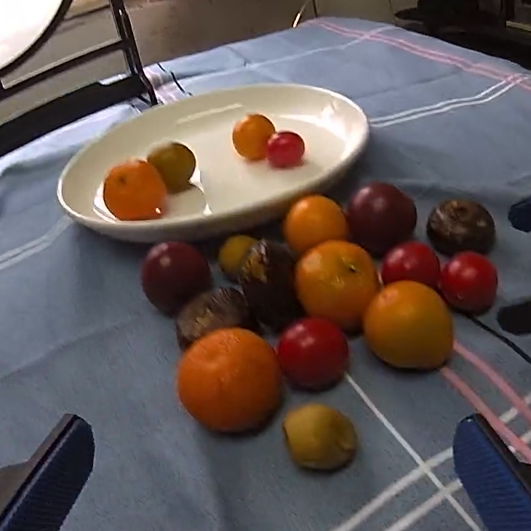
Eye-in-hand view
- Perspective aside, which is smaller, the small orange fruit at pixel x=227, y=377 or the red tomato at pixel x=312, y=347?
= red tomato
- Which way must the green-yellow fruit at pixel x=320, y=436 move to reach the small orange fruit at pixel x=227, y=377, left or right?
= left
- in the frame, does the red tomato at pixel x=312, y=347 sit left or right of the small orange fruit at pixel x=227, y=377?
= right
